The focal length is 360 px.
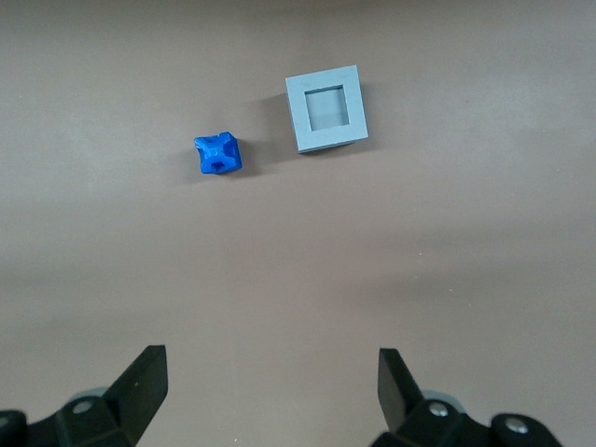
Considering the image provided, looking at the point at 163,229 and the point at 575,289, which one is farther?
the point at 575,289

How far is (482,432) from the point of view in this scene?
9.6 cm

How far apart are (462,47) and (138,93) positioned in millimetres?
477

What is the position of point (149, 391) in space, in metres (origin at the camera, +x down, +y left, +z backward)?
(0.058, 0.051, -0.123)

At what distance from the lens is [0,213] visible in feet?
1.73

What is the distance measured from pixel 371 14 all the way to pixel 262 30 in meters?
0.16

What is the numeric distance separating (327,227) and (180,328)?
0.28m

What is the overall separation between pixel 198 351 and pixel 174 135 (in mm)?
334

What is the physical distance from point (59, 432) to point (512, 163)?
24.56 inches

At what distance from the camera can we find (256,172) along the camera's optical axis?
0.54 metres

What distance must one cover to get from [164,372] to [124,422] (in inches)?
1.22

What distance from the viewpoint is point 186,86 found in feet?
1.69

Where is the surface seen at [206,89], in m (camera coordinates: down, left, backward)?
(-0.194, 0.132, -0.517)

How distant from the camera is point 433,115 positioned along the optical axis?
1.760 ft

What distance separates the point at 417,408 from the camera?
0.341 feet

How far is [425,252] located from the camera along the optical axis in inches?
22.20

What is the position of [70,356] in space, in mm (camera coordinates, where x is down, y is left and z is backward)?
(209, 356, -561)

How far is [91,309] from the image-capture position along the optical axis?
55.2 centimetres

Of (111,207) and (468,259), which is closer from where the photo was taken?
(111,207)

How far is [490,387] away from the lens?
0.60 metres
